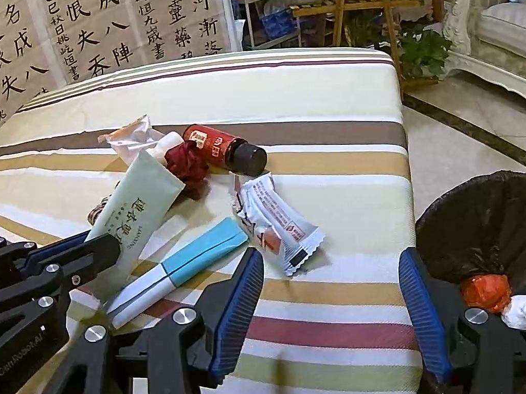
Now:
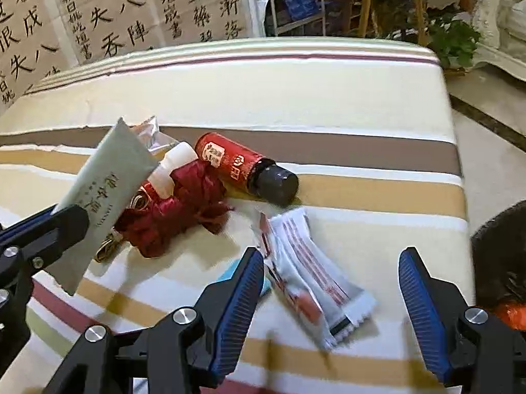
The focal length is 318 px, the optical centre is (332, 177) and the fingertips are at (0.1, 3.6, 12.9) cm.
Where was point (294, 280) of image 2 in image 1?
[260, 221]
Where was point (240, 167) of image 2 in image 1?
[219, 146]
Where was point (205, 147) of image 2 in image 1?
[191, 134]
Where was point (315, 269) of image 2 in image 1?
[278, 213]
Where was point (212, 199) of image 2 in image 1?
[196, 171]
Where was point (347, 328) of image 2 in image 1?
[303, 258]
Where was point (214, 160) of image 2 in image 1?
[198, 143]
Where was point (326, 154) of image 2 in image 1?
[291, 137]
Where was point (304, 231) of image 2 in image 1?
[269, 187]
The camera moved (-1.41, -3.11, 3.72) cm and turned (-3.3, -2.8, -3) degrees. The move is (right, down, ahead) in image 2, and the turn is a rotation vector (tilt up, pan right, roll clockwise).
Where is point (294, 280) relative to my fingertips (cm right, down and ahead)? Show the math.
Match in image 1: (260, 221)
Lens distortion: small
Corrected for the turn = (260, 221) rotated by (3.3, 2.8, 3) degrees = (275, 199)
Shift in y = 199 - 280 = -81 px
Pixels from centre = 199 - 177 = 22 px
Depth = (focal length * move down - pixels from centre * move ahead) / shift = (318 * (-3.11) - 22 * 3.72) / (-81) = (-988.98 - 81.84) / (-81) = -1070.82 / (-81) = 13.2 cm
Right of the camera: about -1.7 cm
Down from the camera: about 4.5 cm
Offset = (right, down, depth) - fingertips = (-1.7, 4.5, 13.2) - (0.1, 3.6, 12.9) = (-1.8, 0.9, 0.3) cm
Between the fingers? yes
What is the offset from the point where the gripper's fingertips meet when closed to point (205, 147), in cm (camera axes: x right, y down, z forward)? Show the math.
Match in image 1: (191, 134)
Lens distortion: too large to triangulate
Depth by eye: about 18.3 cm
Right of the camera: about -7.8 cm
Down from the camera: about -1.8 cm
Offset = (right, down, depth) - fingertips = (-7.8, -1.8, 18.3) - (0.1, 3.6, 12.9) = (-7.9, -5.4, 5.4) cm
Between the fingers? no
